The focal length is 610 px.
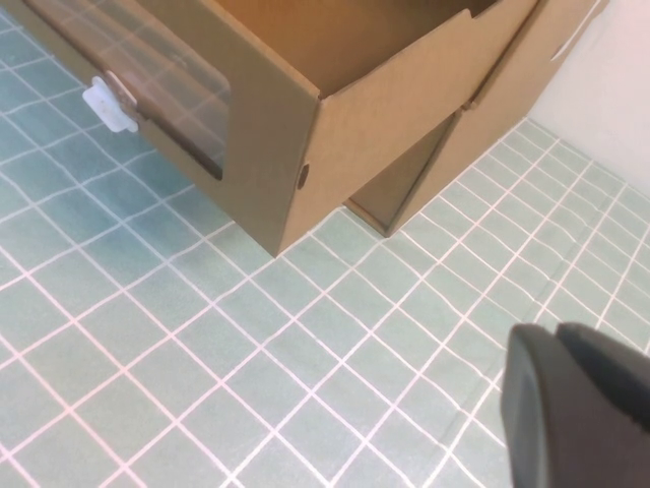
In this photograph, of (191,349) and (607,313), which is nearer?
(191,349)

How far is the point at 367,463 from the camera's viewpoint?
0.416 metres

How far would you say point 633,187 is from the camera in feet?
2.552

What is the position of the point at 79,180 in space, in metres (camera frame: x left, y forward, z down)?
(0.187, 0.487, -0.055)

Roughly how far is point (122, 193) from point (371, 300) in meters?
0.220

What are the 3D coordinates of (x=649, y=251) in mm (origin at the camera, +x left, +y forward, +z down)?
(-381, 709, 2)

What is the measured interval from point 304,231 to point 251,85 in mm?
113

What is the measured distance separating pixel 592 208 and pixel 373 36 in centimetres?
35.7

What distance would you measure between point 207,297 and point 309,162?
0.205m

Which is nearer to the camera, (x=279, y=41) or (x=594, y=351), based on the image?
(x=594, y=351)

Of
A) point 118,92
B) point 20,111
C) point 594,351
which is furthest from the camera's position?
point 20,111

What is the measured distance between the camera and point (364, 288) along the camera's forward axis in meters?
0.521

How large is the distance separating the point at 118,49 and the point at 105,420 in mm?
223

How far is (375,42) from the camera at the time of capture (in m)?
0.549

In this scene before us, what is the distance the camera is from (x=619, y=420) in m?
0.076

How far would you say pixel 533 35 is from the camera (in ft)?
1.461

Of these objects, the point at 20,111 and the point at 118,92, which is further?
the point at 20,111

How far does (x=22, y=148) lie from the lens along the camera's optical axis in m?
0.490

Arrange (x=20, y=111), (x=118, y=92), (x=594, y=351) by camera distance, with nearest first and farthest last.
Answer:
(x=594, y=351) → (x=118, y=92) → (x=20, y=111)

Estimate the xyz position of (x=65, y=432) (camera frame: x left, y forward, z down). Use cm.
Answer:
(14.7, 36.3, 10.7)

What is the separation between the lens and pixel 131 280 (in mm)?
444

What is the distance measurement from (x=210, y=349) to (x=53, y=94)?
28.1 centimetres

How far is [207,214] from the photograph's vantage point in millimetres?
509
